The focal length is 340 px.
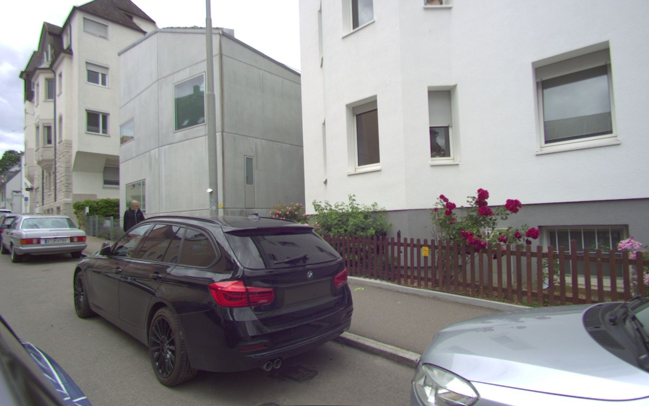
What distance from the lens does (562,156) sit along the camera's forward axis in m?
5.65

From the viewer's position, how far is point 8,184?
5224 cm

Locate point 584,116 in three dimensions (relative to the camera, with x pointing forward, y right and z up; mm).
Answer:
(5988, 4704, 1472)

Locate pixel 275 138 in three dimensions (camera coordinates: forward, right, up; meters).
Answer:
(15.10, -1.97, 2.76)

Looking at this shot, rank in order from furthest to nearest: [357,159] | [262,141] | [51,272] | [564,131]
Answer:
[262,141], [51,272], [357,159], [564,131]

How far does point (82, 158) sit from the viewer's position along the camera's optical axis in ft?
73.1

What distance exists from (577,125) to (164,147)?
14554mm

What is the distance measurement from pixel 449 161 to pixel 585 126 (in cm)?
232

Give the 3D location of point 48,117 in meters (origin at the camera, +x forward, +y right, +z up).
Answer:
(24.65, -19.78, 5.98)

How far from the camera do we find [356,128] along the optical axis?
7.98 metres

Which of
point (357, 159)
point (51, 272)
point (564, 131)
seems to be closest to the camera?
point (564, 131)

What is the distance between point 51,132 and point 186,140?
57.5ft

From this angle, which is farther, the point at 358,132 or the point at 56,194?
the point at 56,194

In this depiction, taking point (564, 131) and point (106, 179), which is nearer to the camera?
point (564, 131)

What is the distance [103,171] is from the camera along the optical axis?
24009 millimetres

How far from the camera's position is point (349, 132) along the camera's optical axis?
7814 millimetres

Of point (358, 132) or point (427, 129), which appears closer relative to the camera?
point (427, 129)

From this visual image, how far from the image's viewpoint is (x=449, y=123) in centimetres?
710

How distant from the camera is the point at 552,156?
5726 millimetres

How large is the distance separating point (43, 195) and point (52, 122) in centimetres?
617

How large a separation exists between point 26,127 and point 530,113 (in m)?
39.0

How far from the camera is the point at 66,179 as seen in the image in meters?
22.3

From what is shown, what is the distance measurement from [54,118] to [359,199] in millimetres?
26595
